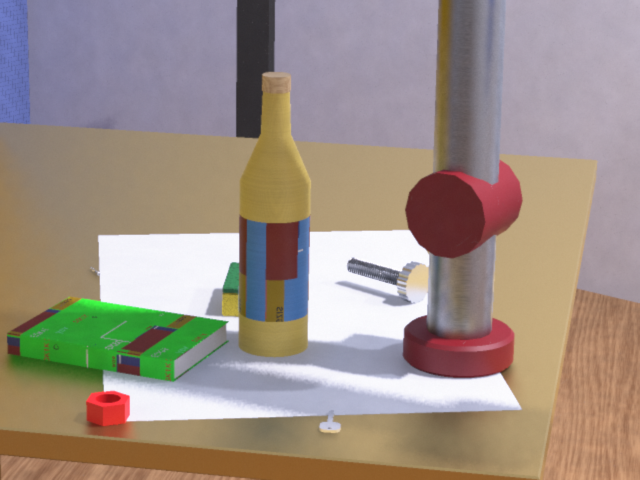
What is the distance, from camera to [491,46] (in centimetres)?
188.0

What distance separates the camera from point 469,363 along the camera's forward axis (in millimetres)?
1945

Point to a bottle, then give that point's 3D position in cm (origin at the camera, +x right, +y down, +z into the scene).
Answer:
[274,234], at (-4.8, -0.6, 196.3)

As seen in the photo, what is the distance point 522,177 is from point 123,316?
89.2 cm

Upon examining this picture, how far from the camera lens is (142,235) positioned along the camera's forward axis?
2.429 m

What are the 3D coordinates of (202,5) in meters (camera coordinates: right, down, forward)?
(-0.346, -0.690, 5.485)

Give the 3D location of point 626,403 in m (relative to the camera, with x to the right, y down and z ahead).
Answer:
(0.679, 0.362, 4.126)

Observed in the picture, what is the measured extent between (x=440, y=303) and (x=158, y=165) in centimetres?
91.6

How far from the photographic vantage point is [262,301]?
1.986 m

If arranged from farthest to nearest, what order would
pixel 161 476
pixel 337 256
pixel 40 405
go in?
pixel 161 476, pixel 337 256, pixel 40 405

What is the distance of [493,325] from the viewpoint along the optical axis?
2009mm

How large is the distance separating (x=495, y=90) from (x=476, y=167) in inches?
3.19

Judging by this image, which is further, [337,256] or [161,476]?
[161,476]

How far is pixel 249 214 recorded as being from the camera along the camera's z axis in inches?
77.45

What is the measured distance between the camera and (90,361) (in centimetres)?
195.9

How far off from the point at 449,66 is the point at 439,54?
0.020m

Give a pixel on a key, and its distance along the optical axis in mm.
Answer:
(330, 424), 1817 mm

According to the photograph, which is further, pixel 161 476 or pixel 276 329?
pixel 161 476

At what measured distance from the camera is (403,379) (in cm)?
194.6
